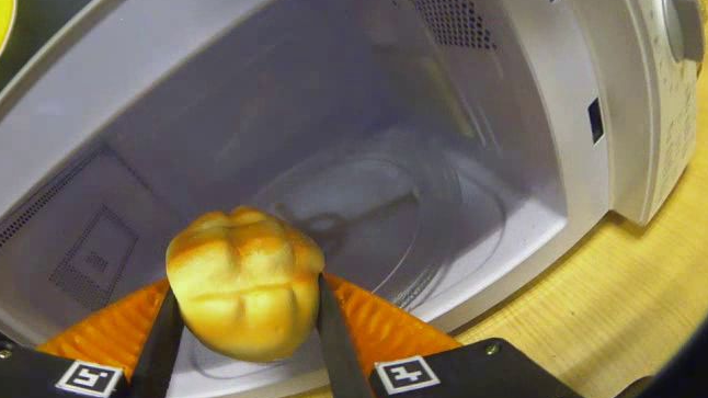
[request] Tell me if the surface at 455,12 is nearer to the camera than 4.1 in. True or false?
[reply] False
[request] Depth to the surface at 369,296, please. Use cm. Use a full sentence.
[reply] Relative to the camera, the surface at 369,296 sits at a depth of 13.6 cm.
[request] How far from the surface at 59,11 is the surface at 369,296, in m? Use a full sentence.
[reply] As the crow flies, the surface at 369,296 to the surface at 59,11 is 0.504 m.
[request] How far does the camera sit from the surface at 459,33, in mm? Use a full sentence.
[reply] From the lens, the surface at 459,33 is about 152 mm away.
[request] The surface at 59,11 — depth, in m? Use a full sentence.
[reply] The surface at 59,11 appears at a camera distance of 0.279 m.
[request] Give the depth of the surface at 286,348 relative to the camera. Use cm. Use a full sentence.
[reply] From the lens, the surface at 286,348 is about 12.7 cm away.
